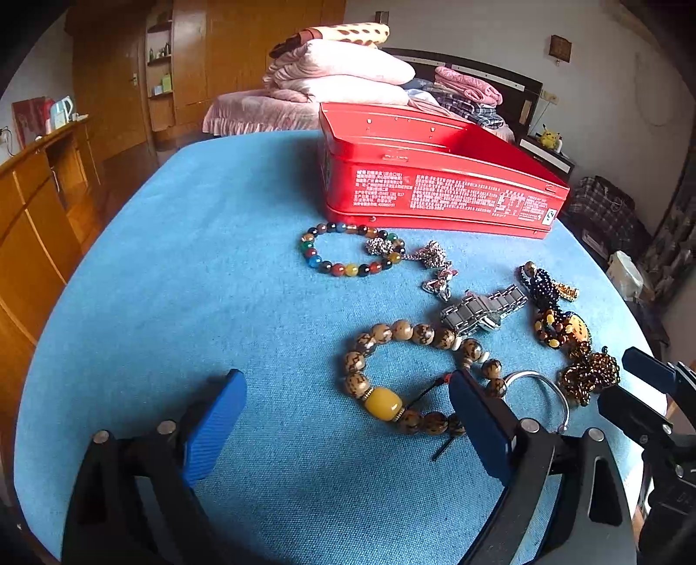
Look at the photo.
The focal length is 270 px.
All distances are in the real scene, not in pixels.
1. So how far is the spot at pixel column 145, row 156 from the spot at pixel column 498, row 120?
Around 129 in.
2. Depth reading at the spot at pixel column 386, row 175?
Its depth is about 7 in.
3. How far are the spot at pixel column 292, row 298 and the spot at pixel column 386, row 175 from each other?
4 in
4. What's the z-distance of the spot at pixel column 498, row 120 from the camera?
The depth is 52 in.
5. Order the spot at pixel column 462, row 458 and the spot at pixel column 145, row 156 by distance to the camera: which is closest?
The spot at pixel column 462, row 458, I think.
